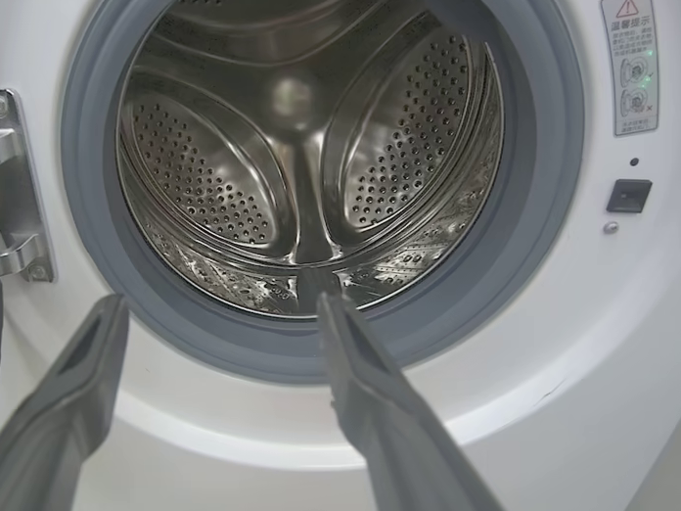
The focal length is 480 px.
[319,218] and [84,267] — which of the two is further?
[319,218]

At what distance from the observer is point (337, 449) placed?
43.6 cm

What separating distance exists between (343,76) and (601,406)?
0.480 metres

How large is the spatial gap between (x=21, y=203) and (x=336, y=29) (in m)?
0.469

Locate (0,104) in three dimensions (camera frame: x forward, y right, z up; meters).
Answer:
(0.280, -0.219, 0.101)

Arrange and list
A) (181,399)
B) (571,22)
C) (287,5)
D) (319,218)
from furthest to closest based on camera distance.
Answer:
(319,218), (287,5), (181,399), (571,22)

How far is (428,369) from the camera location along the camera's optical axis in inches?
16.16

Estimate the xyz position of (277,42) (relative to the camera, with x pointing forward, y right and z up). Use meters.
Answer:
(0.631, -0.082, 0.274)

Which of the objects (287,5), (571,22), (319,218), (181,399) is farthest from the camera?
(319,218)

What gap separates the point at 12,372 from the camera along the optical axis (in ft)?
1.152

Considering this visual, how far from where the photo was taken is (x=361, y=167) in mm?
731

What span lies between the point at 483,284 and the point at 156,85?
1.692 ft

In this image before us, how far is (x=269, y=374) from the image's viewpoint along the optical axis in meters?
0.398

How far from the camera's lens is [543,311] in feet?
1.292

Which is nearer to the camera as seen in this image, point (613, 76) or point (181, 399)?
point (613, 76)

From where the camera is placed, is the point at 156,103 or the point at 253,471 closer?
the point at 253,471

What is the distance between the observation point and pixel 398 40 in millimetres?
669

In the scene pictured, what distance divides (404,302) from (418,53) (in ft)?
1.289

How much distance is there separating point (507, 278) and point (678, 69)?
155 millimetres

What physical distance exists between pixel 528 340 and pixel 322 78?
431 millimetres

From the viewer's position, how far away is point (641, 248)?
14.68 inches

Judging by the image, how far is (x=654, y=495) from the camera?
739 mm

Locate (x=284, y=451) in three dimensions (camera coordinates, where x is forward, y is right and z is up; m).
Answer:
(0.429, -0.050, -0.178)
